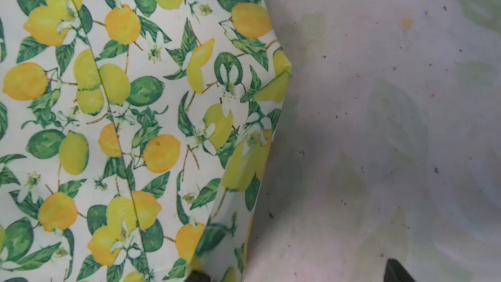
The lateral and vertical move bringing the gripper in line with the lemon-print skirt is 12.3 cm to the left and 3.5 cm up.
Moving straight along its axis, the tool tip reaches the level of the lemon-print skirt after 10.0 cm.
